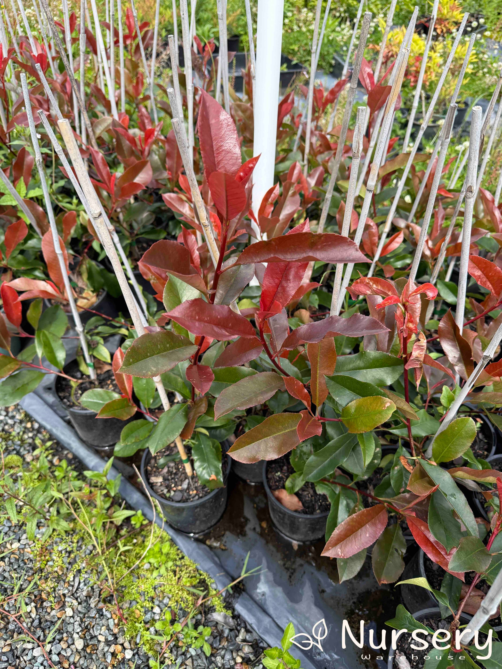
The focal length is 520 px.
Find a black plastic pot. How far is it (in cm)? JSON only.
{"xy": [191, 510], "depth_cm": 96.8}
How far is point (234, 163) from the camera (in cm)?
52.6
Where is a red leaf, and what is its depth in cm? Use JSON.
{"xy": [304, 249], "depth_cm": 49.3}
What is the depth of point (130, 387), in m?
0.875
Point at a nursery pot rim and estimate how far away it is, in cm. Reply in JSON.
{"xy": [179, 503], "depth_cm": 94.5}
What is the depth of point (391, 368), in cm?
70.5
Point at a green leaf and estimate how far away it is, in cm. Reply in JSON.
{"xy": [156, 354], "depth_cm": 62.5}
